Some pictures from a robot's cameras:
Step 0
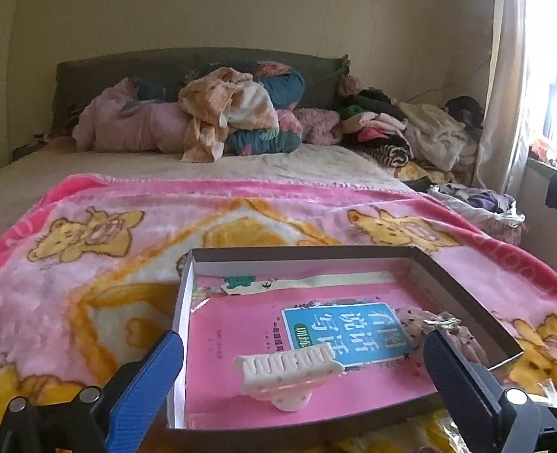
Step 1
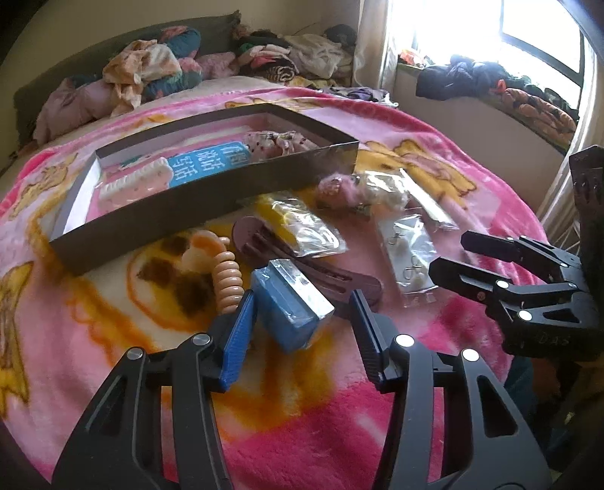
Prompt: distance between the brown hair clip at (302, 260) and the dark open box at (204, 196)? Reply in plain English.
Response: The vector from the brown hair clip at (302, 260) to the dark open box at (204, 196) has a length of 0.09 m.

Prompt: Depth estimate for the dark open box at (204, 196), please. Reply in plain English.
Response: In this image, the depth of the dark open box at (204, 196) is roughly 0.16 m.

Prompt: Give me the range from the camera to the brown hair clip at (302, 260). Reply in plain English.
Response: From the lens, the brown hair clip at (302, 260) is about 0.15 m away.

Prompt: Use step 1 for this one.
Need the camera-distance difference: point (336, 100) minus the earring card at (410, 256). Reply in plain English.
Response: Subtracting the depth of the earring card at (410, 256) from that of point (336, 100) gives 0.34 m.

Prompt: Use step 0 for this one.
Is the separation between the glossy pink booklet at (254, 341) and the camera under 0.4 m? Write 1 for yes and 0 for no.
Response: 1

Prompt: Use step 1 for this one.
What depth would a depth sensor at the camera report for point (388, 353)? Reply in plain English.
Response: Point (388, 353) lies at roughly 0.07 m from the camera.

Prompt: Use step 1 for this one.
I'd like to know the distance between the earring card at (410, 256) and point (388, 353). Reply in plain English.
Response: The Euclidean distance from the earring card at (410, 256) to point (388, 353) measures 0.10 m.

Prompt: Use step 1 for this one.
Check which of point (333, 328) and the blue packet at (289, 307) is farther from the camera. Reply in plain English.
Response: Between point (333, 328) and the blue packet at (289, 307), the object deeper in the scene is point (333, 328).

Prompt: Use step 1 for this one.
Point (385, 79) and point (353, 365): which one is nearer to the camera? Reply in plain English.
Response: Comparing point (385, 79) and point (353, 365), the smaller distance from the camera belongs to point (353, 365).

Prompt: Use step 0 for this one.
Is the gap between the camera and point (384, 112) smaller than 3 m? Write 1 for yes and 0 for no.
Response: 1

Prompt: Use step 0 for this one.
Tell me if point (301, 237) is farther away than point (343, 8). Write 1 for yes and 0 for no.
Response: 0

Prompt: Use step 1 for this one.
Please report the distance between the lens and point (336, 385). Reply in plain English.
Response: As far as I can tell, point (336, 385) is 0.10 m from the camera.

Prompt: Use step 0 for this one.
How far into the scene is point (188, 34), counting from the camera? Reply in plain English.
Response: Point (188, 34) appears at a camera distance of 1.79 m.

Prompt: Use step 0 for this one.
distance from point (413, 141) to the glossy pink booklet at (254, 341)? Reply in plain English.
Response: The vector from point (413, 141) to the glossy pink booklet at (254, 341) has a length of 1.66 m.

